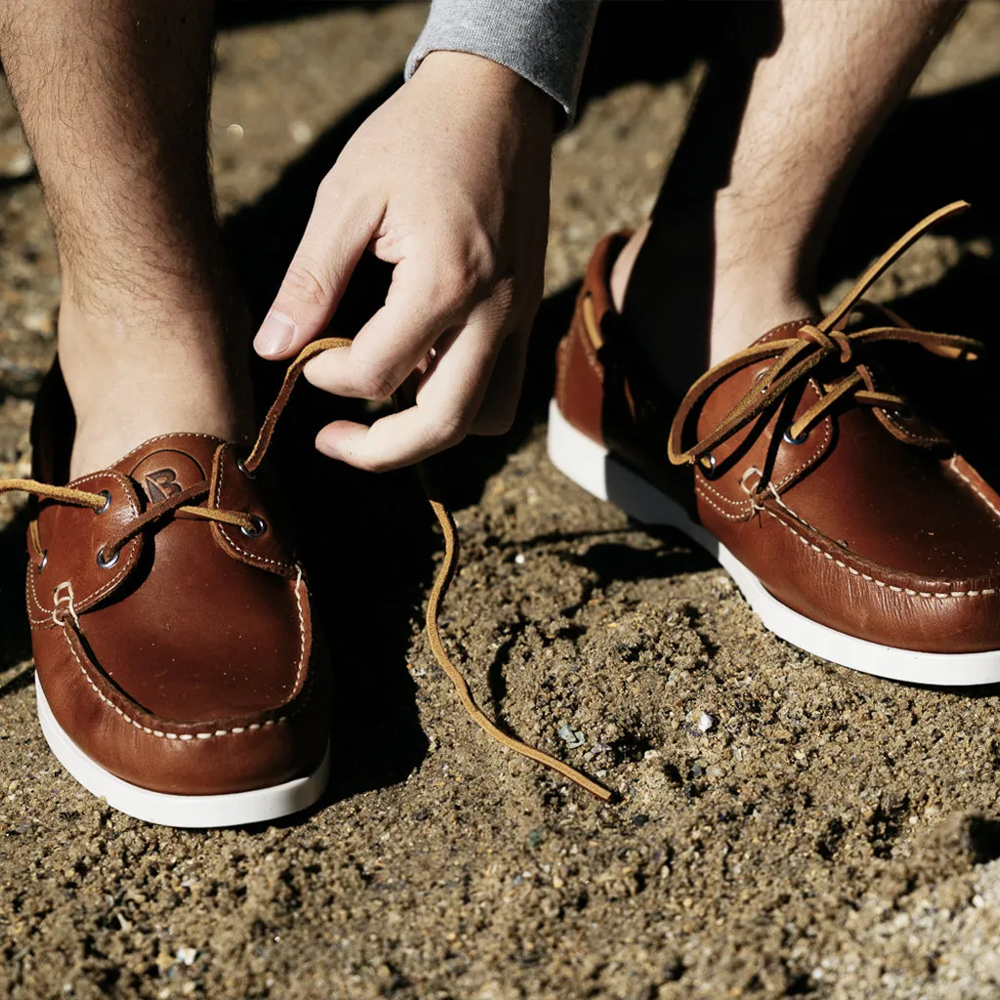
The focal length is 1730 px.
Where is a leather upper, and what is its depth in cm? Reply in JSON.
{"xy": [179, 628], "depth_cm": 60.4}
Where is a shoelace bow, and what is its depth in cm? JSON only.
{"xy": [811, 357], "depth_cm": 65.0}
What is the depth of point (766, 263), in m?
0.682
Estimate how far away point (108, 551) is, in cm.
61.3
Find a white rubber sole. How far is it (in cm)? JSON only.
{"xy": [179, 804], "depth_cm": 57.9}
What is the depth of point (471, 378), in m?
0.574
